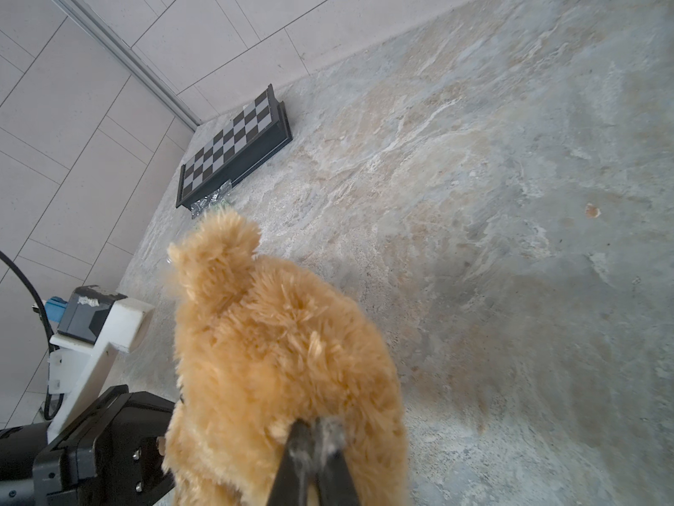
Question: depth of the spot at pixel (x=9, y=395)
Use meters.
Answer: 0.490 meters

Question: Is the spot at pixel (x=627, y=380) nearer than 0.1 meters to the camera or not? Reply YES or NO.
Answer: NO

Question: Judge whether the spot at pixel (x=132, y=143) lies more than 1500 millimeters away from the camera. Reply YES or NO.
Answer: NO

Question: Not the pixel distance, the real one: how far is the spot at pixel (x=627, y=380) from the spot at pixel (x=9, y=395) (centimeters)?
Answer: 91.2 centimeters

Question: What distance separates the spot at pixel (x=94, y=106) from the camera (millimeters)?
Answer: 613 millimeters

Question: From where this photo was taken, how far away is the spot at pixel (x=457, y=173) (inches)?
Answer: 11.9 inches

